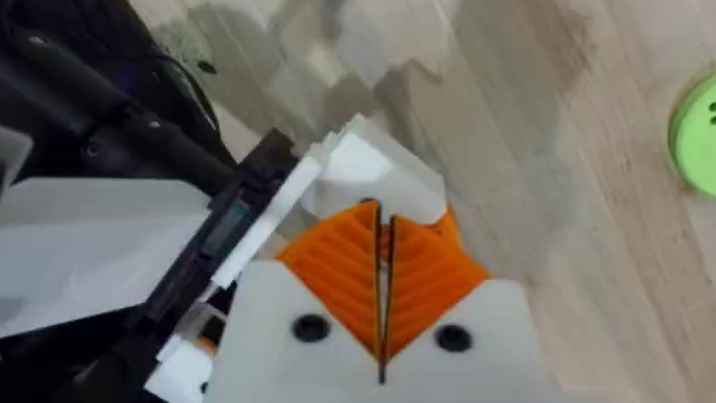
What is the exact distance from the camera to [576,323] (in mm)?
420

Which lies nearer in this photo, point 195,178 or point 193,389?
point 195,178

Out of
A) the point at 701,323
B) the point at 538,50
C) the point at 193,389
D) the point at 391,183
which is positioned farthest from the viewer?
the point at 701,323

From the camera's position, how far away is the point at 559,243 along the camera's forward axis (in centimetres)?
39.2

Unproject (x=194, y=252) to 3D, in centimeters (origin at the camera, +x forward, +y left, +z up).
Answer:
(21.1, 6.6, -2.1)

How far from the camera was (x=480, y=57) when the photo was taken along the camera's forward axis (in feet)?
1.13

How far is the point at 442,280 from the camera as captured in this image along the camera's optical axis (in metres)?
0.14

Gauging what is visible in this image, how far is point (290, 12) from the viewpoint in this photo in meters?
0.36

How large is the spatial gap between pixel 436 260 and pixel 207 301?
0.533 ft

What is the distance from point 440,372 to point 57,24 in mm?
390

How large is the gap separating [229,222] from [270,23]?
0.681ft

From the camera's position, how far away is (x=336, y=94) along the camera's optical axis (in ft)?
1.24

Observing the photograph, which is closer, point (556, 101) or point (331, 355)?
point (331, 355)

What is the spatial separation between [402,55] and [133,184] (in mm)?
224

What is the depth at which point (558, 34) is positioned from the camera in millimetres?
330

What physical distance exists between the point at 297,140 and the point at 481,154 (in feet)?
0.46

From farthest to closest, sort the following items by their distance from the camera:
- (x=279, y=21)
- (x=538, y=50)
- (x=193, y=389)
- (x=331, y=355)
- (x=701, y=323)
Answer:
(x=701, y=323), (x=279, y=21), (x=538, y=50), (x=193, y=389), (x=331, y=355)

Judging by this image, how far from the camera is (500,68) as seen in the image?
0.35m

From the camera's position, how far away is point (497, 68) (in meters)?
0.35

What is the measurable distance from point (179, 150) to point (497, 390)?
16.8 centimetres

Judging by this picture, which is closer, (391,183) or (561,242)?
(391,183)

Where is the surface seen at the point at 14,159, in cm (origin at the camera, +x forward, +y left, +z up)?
(11.7, 7.7, 1.0)

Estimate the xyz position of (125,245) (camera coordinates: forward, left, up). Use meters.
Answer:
(0.180, 0.080, -0.015)
